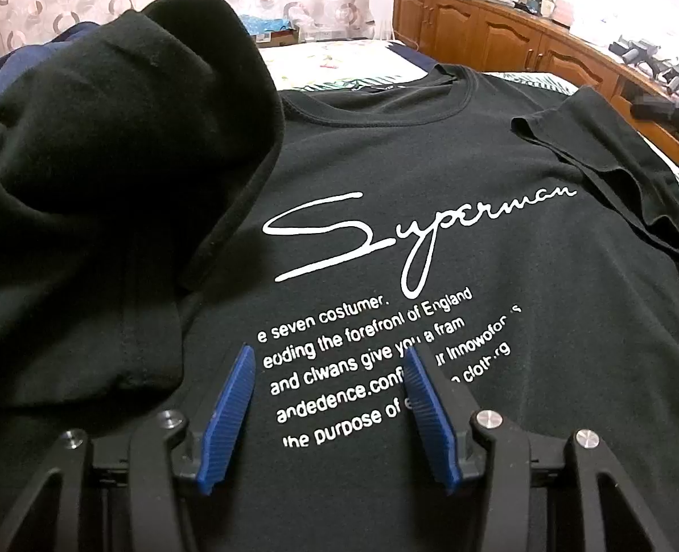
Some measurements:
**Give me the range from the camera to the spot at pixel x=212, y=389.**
Roughly 89 millimeters from the viewpoint.

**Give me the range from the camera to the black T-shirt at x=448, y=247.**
Roughly 157 millimeters from the viewpoint.

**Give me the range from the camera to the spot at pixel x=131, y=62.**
Roughly 75 millimeters from the viewpoint.

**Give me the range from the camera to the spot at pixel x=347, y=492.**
Roughly 94 millimeters from the viewpoint.

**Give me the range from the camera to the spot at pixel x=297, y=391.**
Roughly 114 millimeters from the viewpoint.

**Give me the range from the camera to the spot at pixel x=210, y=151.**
Roughly 108 millimeters from the viewpoint.

